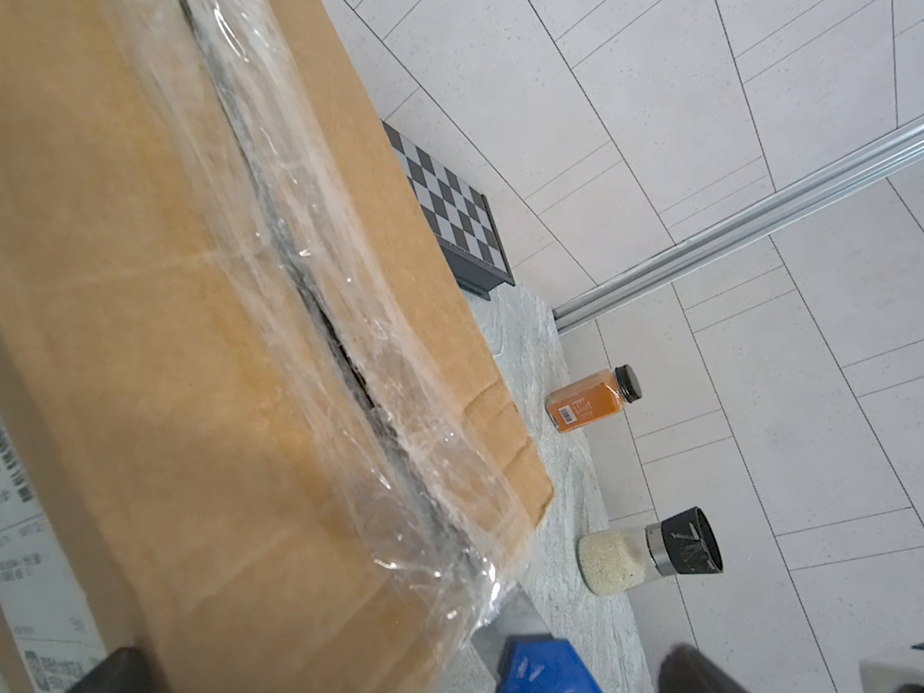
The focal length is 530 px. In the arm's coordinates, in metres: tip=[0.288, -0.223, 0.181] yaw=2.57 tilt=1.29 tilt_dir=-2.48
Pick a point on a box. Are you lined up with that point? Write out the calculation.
Box: at (77, 386)
Spot straight below the gripper: (341, 688)
Gap right in the image ≈ -0.060 m
Gap up in the image ≈ 0.036 m
Image right, in the arm's axes = (cos(yaw), sin(yaw)) = (cos(2.57), sin(2.57)) = (-0.841, 0.541)
Image up, in the arm's axes = (-sin(yaw), cos(yaw)) = (-0.541, -0.841)
Move = gap right × image right + gap up × image up = -0.060 × (-0.841, 0.541) + 0.036 × (-0.541, -0.841) = (0.031, -0.063) m
Goal = tip + move = (0.288, -0.223) + (0.031, -0.063) = (0.319, -0.286) m
Distance to move = √(0.031² + (-0.063)²) = 0.070 m
Lined up (within 0.02 m)? 0.070 ≥ 0.02, so no
